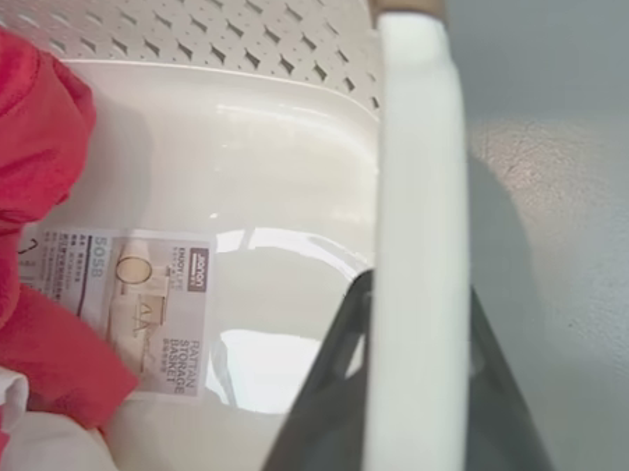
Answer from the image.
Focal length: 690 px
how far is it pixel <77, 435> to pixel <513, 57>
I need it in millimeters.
I'd say 179 mm.
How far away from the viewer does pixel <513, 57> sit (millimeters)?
Depth: 230 mm.
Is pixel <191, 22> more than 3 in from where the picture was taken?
yes
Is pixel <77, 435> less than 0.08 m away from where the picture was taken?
no
